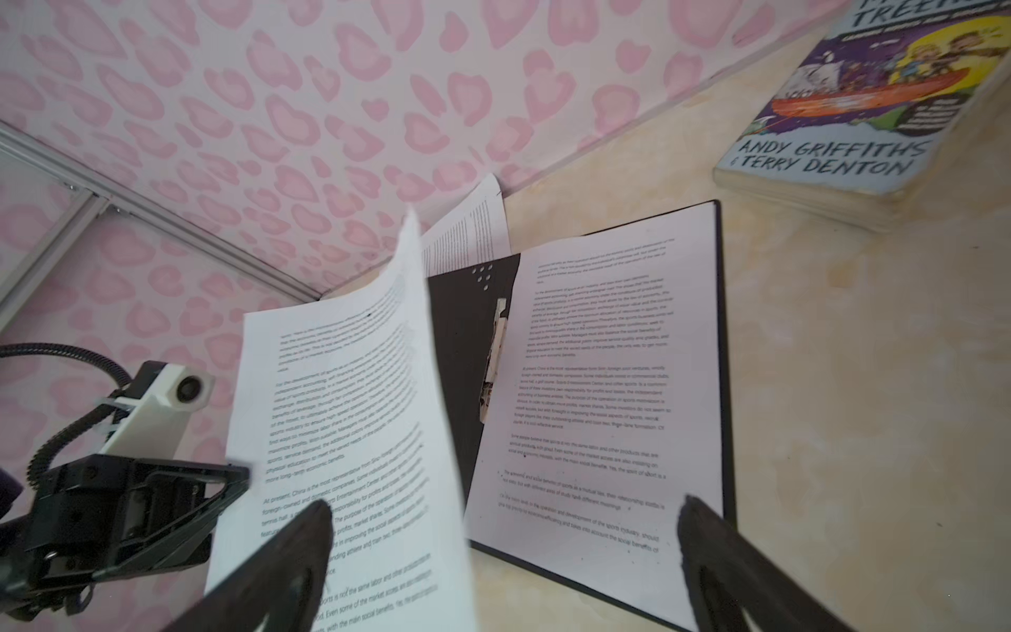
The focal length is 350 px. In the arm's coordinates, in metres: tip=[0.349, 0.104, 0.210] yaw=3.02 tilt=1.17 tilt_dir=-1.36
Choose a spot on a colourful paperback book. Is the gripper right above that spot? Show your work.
Colourful paperback book: pixel (890, 95)
Where the gripper would land: (690, 545)
Offset right in the image ≈ 0.202 m
Offset up in the image ≈ 0.236 m
Image right, in the arm's axes = (cos(yaw), sin(yaw)) = (cos(3.02), sin(3.02)) = (-0.993, 0.121)
Image up, in the arm's axes = (-sin(yaw), cos(yaw)) = (-0.121, -0.993)
Move = offset right * image right + offset up * image up = 0.202 * (-0.993, 0.121) + 0.236 * (-0.121, -0.993) = (-0.229, -0.210) m
Goal = tip + move = (0.349, 0.104) + (-0.229, -0.210) = (0.120, -0.106) m
Distance to move = sqrt((-0.229)^2 + (-0.210)^2) = 0.311 m
Lined up (within 0.02 m)? 0.311 >= 0.02, so no
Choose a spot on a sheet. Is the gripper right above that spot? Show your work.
Sheet: pixel (602, 424)
Where the gripper would land: (690, 545)
Offset right in the image ≈ -0.045 m
Offset up in the image ≈ 0.082 m
Image right, in the arm's axes = (cos(yaw), sin(yaw)) = (cos(3.02), sin(3.02)) = (-0.993, 0.121)
Image up, in the arm's axes = (-sin(yaw), cos(yaw)) = (-0.121, -0.993)
Move = offset right * image right + offset up * image up = -0.045 * (-0.993, 0.121) + 0.082 * (-0.121, -0.993) = (0.035, -0.087) m
Goal = tip + move = (0.349, 0.104) + (0.035, -0.087) = (0.384, 0.017) m
Distance to move = sqrt(0.035^2 + (-0.087)^2) = 0.094 m
Lined up (within 0.02 m)? 0.094 >= 0.02, so no
